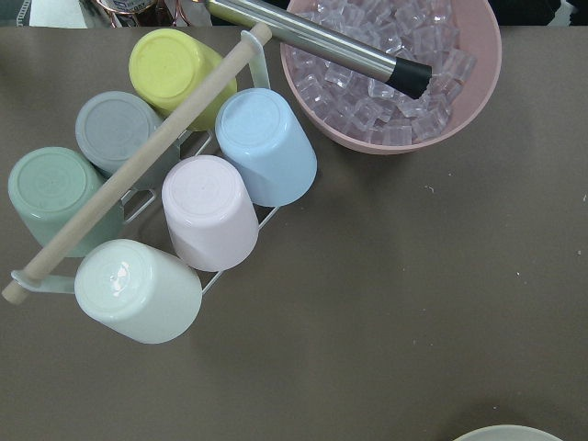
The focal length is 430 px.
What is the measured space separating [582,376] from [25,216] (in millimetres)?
520

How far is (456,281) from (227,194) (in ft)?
0.890

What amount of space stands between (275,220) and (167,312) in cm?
17.2

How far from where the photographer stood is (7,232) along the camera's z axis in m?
0.448

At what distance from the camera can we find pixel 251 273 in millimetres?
443

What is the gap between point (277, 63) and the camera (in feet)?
1.578

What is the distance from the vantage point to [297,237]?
1.474 feet

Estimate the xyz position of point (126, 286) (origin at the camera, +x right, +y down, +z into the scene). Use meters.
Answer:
(-0.111, 0.042, 0.283)

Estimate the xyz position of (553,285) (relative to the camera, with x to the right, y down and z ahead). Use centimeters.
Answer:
(26.9, 6.5, 44.2)

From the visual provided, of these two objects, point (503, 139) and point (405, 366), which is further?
point (503, 139)

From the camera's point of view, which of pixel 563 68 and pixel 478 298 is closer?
pixel 478 298

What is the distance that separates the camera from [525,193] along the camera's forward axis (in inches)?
18.02

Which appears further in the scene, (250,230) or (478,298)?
(478,298)

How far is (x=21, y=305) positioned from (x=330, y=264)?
0.319m

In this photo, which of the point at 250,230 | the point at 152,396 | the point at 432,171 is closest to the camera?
the point at 250,230

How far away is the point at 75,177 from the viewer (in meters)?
0.301

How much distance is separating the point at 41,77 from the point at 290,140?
0.342 metres

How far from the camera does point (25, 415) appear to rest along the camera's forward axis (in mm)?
419

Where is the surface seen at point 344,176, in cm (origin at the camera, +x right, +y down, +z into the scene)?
(5.3, -5.0, 46.0)

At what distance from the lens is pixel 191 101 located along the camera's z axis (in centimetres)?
29.1

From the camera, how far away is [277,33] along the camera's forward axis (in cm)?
36.2

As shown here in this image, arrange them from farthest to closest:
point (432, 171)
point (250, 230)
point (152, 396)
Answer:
1. point (432, 171)
2. point (152, 396)
3. point (250, 230)

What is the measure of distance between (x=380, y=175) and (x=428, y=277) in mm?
118
